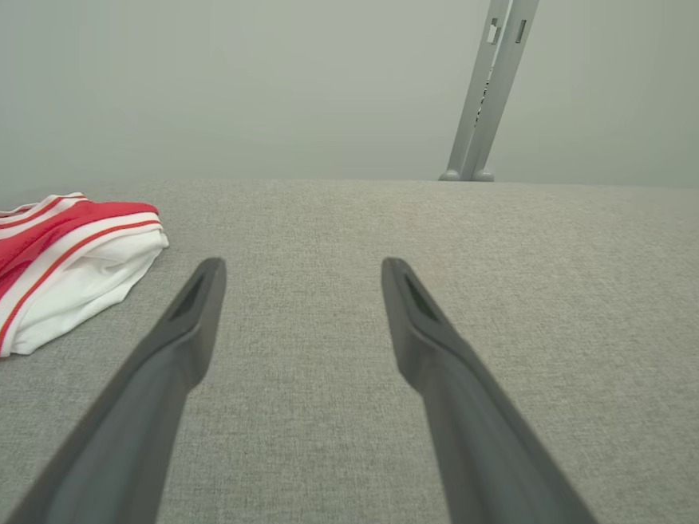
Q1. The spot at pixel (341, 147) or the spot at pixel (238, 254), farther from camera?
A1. The spot at pixel (341, 147).

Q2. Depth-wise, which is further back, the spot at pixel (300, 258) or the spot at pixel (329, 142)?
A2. The spot at pixel (329, 142).

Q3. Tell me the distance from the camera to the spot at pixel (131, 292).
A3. About 248mm.

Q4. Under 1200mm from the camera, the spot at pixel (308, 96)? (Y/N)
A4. Y.

